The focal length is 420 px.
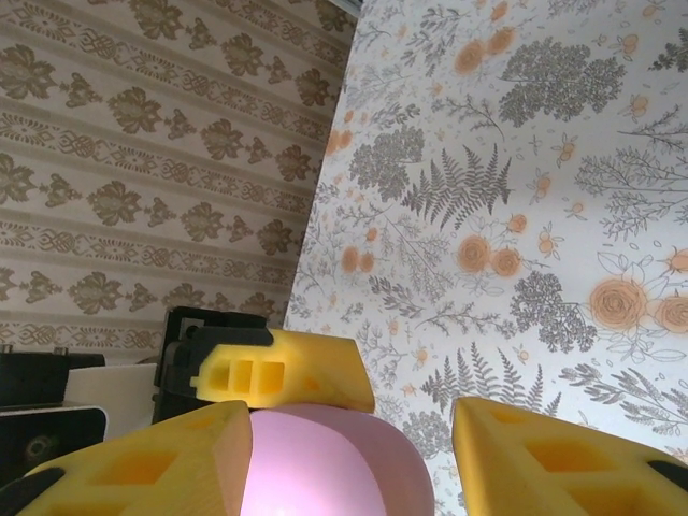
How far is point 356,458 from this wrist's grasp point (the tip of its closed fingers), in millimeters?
11

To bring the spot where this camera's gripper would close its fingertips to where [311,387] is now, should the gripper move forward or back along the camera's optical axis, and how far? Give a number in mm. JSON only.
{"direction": "forward", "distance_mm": 33}

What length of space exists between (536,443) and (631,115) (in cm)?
37.3

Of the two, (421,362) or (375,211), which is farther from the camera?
(375,211)

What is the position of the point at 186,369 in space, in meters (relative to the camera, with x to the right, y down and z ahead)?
(-0.061, 0.042, 0.159)

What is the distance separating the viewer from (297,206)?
0.802 metres

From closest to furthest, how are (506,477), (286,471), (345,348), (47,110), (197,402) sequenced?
(506,477) < (286,471) < (345,348) < (197,402) < (47,110)

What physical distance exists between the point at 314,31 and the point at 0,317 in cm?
67.1

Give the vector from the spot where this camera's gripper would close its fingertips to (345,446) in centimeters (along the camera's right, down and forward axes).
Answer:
(-0.2, 0.9, 0.6)

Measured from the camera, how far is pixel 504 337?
1.325ft

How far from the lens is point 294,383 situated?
0.129 m

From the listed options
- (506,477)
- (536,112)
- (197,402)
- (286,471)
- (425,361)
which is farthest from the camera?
(425,361)

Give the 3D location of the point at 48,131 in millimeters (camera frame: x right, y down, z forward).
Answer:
(-409, -173, 569)

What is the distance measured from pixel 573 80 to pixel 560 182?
98mm

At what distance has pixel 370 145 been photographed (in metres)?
0.627

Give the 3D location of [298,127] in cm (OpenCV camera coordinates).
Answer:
(-9.0, -23.9, 77.1)

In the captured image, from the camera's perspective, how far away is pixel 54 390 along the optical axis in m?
0.142

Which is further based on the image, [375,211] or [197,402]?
[375,211]

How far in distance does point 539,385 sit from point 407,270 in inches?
8.06

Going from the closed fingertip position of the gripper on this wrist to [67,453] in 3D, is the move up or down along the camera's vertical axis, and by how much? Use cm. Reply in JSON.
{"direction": "down", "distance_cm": 3.0}

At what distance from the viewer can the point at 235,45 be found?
68.1 cm

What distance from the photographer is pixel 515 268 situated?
1.335ft

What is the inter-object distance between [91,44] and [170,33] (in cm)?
10.9

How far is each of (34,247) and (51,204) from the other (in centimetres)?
6.5

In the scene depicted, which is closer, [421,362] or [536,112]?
[536,112]

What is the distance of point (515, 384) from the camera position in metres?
0.387

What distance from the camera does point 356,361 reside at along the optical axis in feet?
0.452
